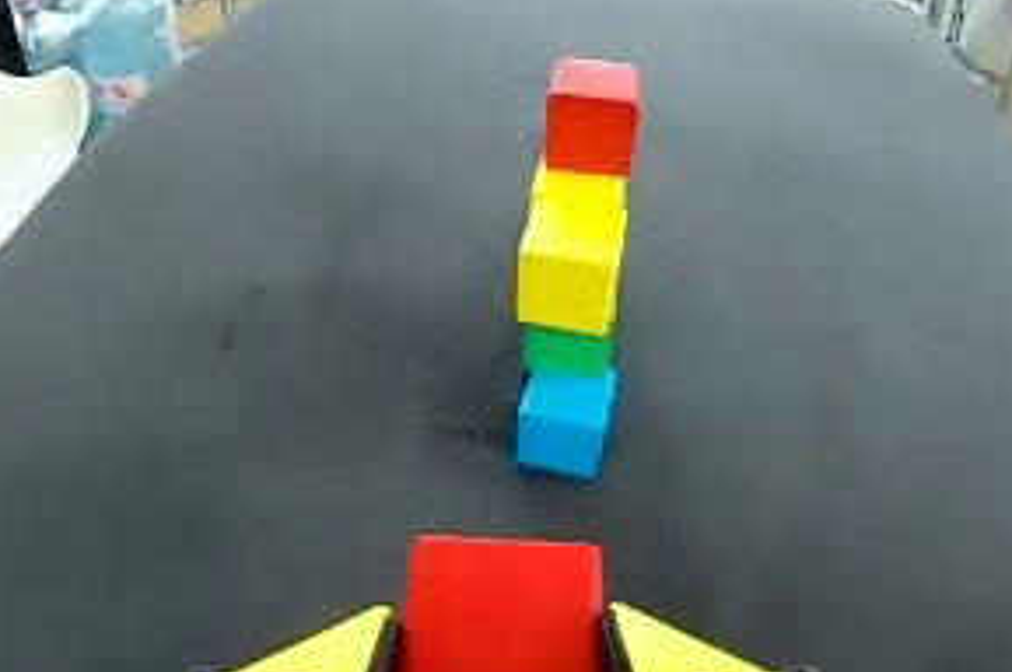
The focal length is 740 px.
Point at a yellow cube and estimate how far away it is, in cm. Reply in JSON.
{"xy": [576, 243], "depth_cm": 22.6}
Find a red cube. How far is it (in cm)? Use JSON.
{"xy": [597, 92], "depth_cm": 23.5}
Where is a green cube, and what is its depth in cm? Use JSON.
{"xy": [576, 355], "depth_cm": 25.7}
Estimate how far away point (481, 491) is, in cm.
26.7
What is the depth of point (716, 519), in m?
0.259
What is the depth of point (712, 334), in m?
0.326
